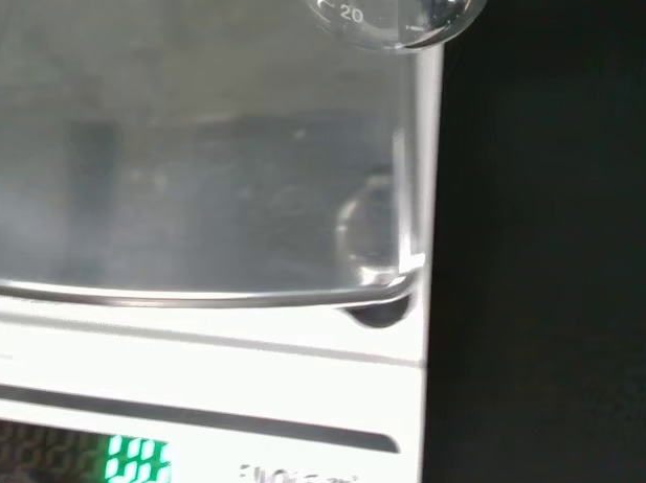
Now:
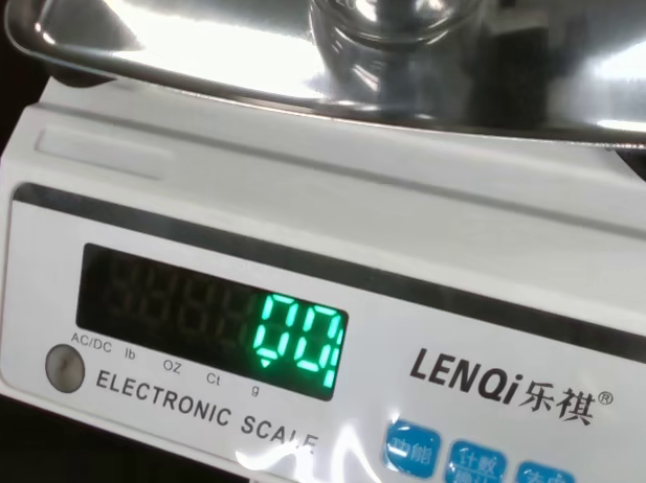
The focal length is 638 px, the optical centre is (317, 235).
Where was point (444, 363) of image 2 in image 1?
[242, 471]
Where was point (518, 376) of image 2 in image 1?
[289, 474]
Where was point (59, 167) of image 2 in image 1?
out of view
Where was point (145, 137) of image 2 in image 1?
[1, 327]
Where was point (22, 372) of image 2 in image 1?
out of view
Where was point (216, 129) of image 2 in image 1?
[56, 313]
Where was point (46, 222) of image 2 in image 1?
out of view
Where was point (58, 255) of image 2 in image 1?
out of view
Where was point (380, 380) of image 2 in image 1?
out of view
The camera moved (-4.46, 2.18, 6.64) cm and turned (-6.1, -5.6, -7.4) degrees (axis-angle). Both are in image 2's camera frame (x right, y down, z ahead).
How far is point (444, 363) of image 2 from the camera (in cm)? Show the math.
Same point in image 1: (242, 471)
Lens distortion: small
Without the rotation = (242, 471) rotated by (6.1, 5.6, 7.4) degrees = (282, 388)
Shift in x = 282 - 444 = -162 px
Pixels from centre = 282 - 317 = -35 px
Depth = (focal length * move right - pixels from centre * move ahead) / shift = (638 * (-4.46) - (-35) * 6.64) / (-162) = (-2845.48 - (-232.4)) / (-162) = -2613.08 / (-162) = 16.1 cm
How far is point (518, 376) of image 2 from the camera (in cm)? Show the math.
Same point in image 1: (289, 474)
Lens distortion: small
Without the rotation = (289, 474) rotated by (6.1, 5.6, 7.4) degrees = (326, 398)
Shift in x = 326 - 518 = -192 px
Pixels from centre = 326 - 317 = 9 px
Depth = (focal length * move right - pixels from centre * move ahead) / shift = (638 * (-4.46) - 9 * 6.64) / (-192) = (-2845.48 - 59.76) / (-192) = -2905.24 / (-192) = 15.1 cm
